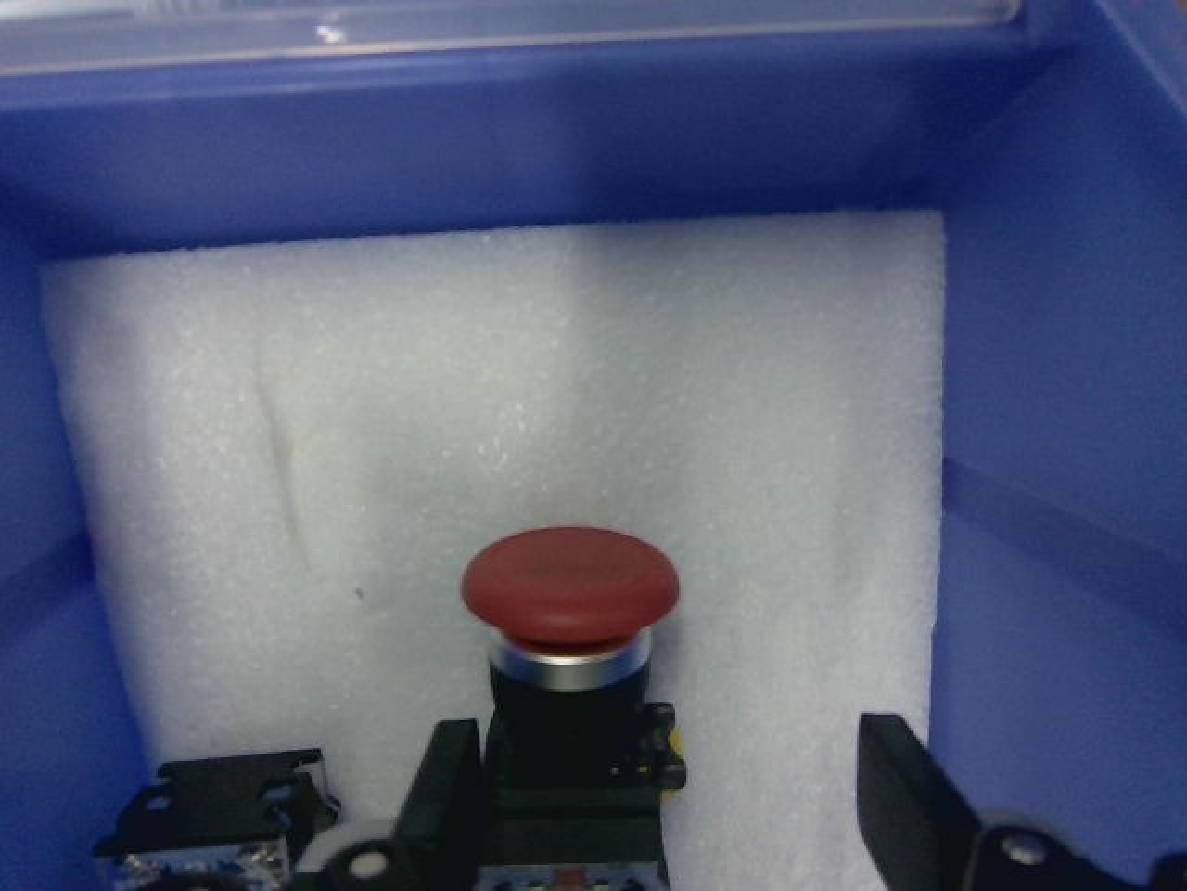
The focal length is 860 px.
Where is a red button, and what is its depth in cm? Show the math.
Location: (566, 585)
Edges: (462, 588), (677, 588)
Apparent span = 677 - 462 = 215 px
Real span ≈ 3.9 cm
Depth = focal length * real span / apparent span = 860 * 3.9 / 215 = 15.6 cm
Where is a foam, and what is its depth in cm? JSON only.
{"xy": [310, 422], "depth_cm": 16.7}
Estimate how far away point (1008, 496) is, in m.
0.16
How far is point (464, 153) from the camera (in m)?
0.14
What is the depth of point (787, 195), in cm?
16.5
